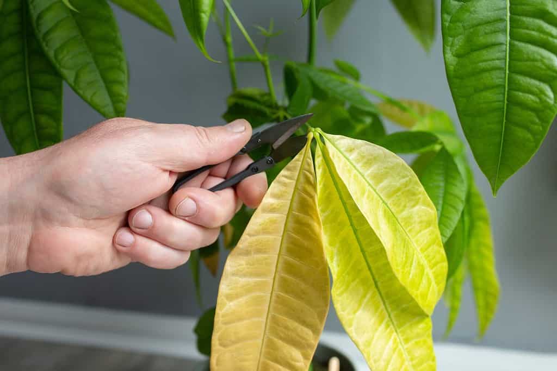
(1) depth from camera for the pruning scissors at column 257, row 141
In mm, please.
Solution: 496mm
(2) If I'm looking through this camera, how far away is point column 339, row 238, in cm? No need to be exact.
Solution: 42cm
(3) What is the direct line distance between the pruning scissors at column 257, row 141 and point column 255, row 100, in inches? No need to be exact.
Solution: 3in
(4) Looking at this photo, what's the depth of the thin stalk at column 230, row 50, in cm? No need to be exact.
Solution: 60cm
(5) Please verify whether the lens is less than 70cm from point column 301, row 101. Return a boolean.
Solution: true
